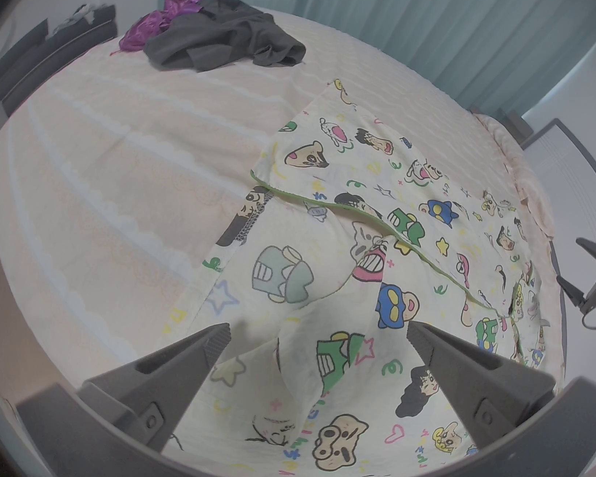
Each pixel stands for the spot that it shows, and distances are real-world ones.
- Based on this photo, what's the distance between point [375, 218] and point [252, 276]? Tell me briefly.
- Close to 11.2 cm.
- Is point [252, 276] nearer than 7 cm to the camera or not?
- No.
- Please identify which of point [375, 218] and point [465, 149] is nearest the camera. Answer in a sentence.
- The closer one is point [375, 218].
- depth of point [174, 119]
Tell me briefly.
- Estimated at 17.8 cm.
